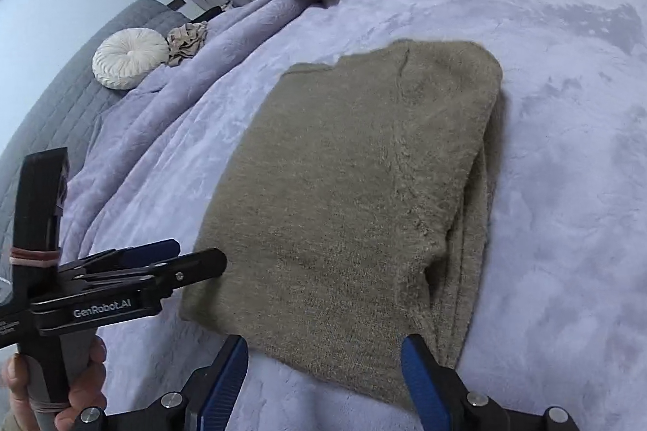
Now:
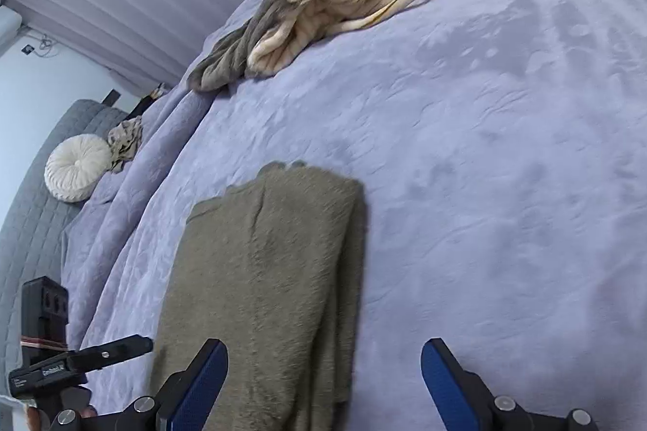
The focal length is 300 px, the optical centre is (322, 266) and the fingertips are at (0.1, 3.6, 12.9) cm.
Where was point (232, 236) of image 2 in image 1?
[360, 84]
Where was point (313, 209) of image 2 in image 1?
[470, 68]
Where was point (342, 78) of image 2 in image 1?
[474, 3]
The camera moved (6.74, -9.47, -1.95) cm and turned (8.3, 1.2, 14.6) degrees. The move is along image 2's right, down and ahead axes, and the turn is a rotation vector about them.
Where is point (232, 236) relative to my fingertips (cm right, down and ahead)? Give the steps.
Match in image 1: (360, 84)
Lens distortion: too large to triangulate
Estimated depth ≈ 24.0 cm
Right of the camera ≈ -7.4 cm
Down from the camera ≈ -2.4 cm
Offset = (right, down, depth) - fingertips = (-7.4, -2.4, 24.0) - (0.1, 3.6, 12.9) = (-7.5, -6.0, 11.1) cm
If I closed now, would that point be between the fingertips? no
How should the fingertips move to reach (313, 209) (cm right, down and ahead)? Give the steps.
Match in image 1: (470, 68)
Lens distortion: too large to triangulate
Estimated depth ≈ 19.6 cm
Right of the camera = (x - centre x) * depth / focal length = (313 - 322) * 19.6 / 300 = -0.6 cm
Down from the camera = (y - centre y) * depth / focal length = (209 - 266) * 19.6 / 300 = -3.7 cm
Offset = (right, down, depth) - fingertips = (-0.6, -3.7, 19.6) - (0.1, 3.6, 12.9) = (-0.7, -7.3, 6.7) cm
If I closed now, would that point be between the fingertips? no
